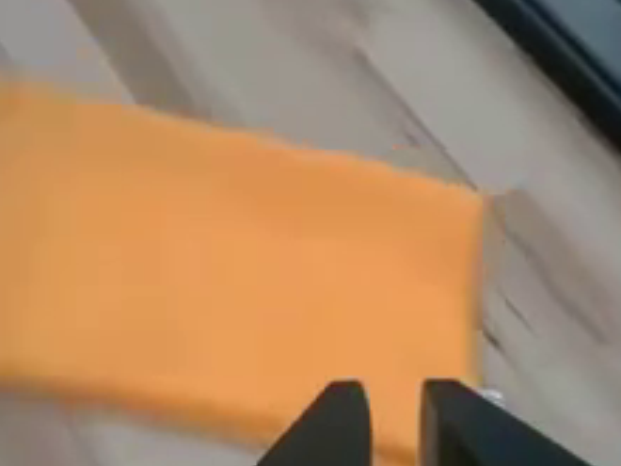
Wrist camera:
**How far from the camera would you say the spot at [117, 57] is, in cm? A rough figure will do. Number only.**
46

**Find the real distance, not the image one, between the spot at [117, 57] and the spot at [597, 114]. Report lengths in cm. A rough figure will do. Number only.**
26

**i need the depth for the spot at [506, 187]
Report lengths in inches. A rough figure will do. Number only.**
18

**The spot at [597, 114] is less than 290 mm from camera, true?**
No.

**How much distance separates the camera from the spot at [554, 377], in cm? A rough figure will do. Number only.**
40

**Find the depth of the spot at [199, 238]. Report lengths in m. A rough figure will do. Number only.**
0.40

